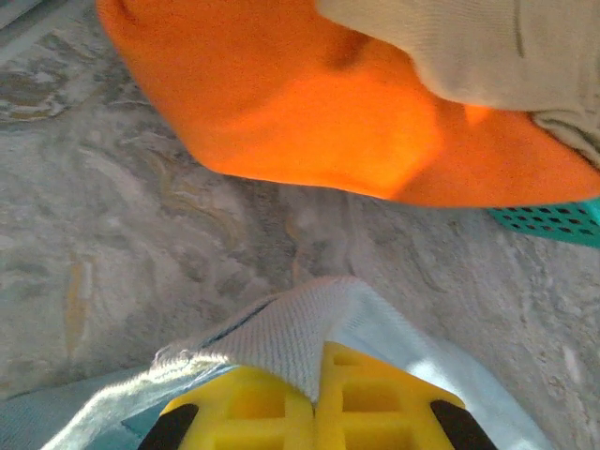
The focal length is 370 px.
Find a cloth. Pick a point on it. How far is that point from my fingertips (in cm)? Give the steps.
Where the fingertips would meet: at (309, 363), depth ≈ 9.3 cm
Cloth: at (274, 93), depth ≈ 15.6 cm
Ahead = object depth − fingertip depth = 15.6 − 9.3 = 6.3 cm
Right of the fingertips ≈ -1.4 cm
Down from the fingertips ≈ -9.1 cm
Total distance = √(ahead² + right² + down²) = √(6.3² + (-1.4)² + (-9.1)²) = 11.2 cm
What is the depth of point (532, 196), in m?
0.168
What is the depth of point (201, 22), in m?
0.151
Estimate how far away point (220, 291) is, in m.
0.218
